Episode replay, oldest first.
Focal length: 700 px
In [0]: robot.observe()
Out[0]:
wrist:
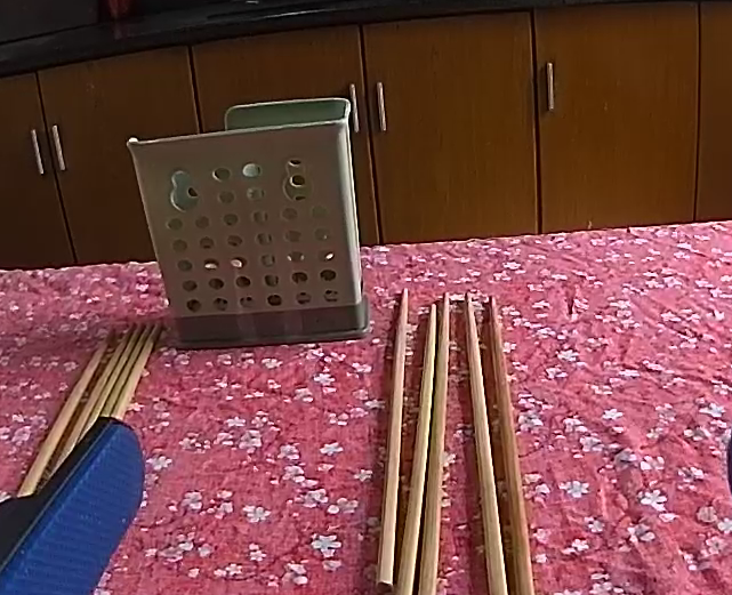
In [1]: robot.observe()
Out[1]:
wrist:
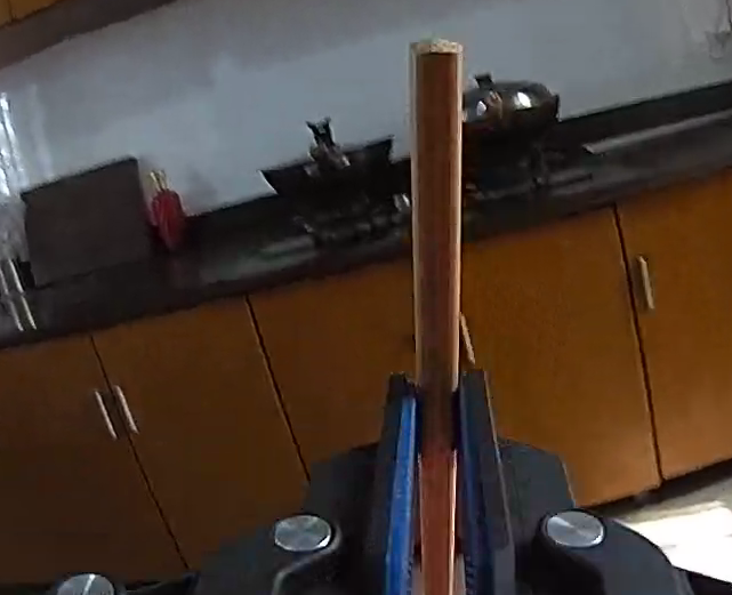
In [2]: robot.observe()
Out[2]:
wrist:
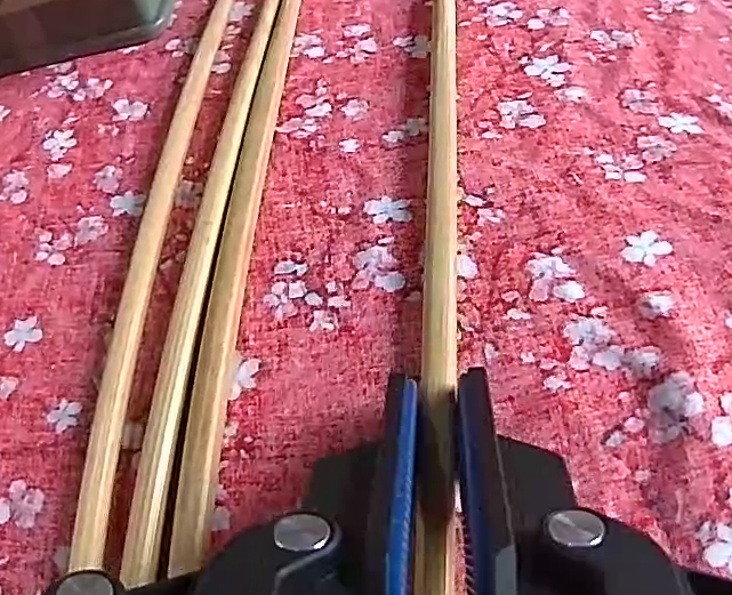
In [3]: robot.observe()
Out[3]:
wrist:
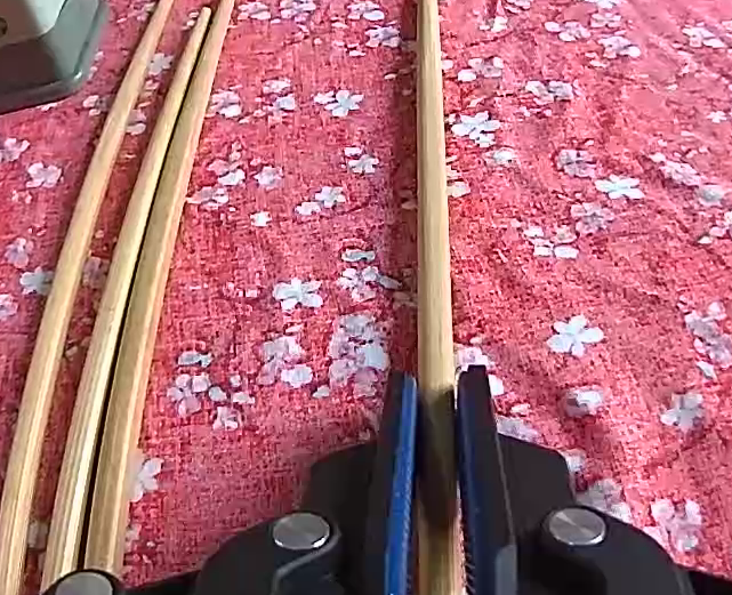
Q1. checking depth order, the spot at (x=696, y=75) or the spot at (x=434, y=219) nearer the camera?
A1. spot at (x=434, y=219)

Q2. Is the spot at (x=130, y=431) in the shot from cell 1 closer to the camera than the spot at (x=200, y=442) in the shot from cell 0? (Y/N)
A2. N

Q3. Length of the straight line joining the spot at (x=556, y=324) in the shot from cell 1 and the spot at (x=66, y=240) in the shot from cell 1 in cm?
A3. 139.6

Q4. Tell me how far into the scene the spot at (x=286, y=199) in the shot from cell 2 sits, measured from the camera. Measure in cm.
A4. 16.8

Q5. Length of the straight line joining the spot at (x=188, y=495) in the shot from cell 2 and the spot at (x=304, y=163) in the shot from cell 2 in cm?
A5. 8.7

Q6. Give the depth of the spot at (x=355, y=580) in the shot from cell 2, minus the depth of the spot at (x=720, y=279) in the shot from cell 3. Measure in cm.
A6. -6.3

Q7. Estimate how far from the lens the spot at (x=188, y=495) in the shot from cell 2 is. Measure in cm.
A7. 12.7

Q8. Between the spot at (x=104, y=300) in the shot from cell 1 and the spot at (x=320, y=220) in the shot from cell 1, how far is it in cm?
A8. 53.9

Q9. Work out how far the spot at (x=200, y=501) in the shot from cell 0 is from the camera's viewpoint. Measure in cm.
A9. 32.6

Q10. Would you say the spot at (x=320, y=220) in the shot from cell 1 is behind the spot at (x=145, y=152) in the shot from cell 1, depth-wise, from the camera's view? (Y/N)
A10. N

